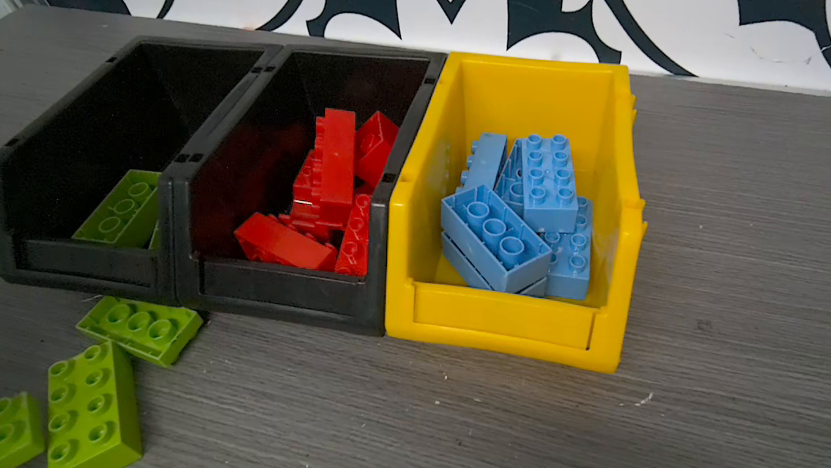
Prompt: Is the yellow container located at column 517, row 97 or the blue brick located at column 507, row 253 bigger in real life?
Response: The yellow container.

Prompt: The red lego located at column 375, row 136 is where the blue brick located at column 507, row 253 has to end up. Which way does it move, left or right?
Response: Left.

Prompt: Up or down in the image: which way must the blue brick located at column 507, row 253 move to reach the yellow container located at column 517, row 97?
Response: Up.

Prompt: The red lego located at column 375, row 136 stays where it is. Does the black bin located at column 234, row 174 need to be moved left or right to reach it?
Response: Right.

Prompt: The yellow container located at column 517, row 97 doesn't move. Which way, right or left, does the red lego located at column 375, row 136 need to travel in the image to reach it?
Response: Right.

Prompt: To get to the blue brick located at column 507, row 253, what vertical direction in the photo does the red lego located at column 375, row 136 need to move in?
Response: Down.

Prompt: To place the blue brick located at column 507, row 253 at the black bin located at column 234, row 174, would a person move it down or up in the picture?
Response: Up.

